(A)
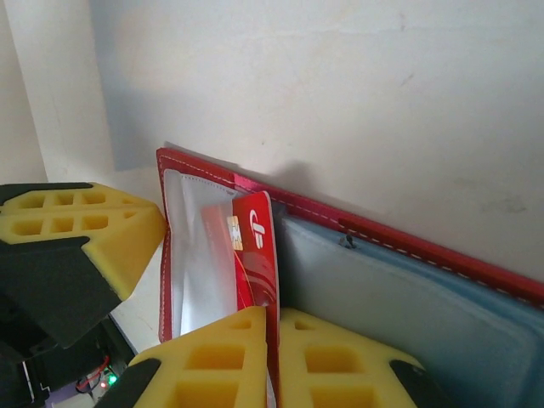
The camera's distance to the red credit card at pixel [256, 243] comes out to 3.6 inches.
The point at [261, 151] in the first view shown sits 3.9 inches from the camera.
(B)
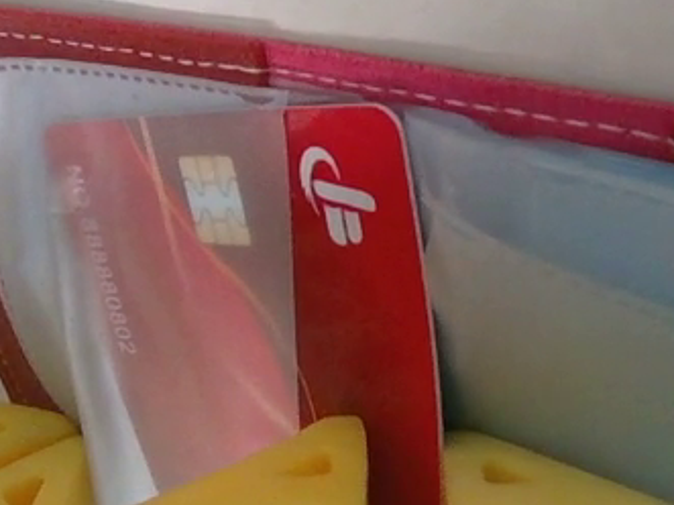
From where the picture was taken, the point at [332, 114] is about 3.0 inches away.
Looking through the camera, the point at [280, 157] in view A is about 3.6 inches away.
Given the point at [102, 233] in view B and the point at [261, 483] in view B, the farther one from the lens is the point at [102, 233] in view B.
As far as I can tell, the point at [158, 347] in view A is 2.7 inches from the camera.
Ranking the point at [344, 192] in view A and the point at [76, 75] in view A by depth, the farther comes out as the point at [76, 75] in view A.
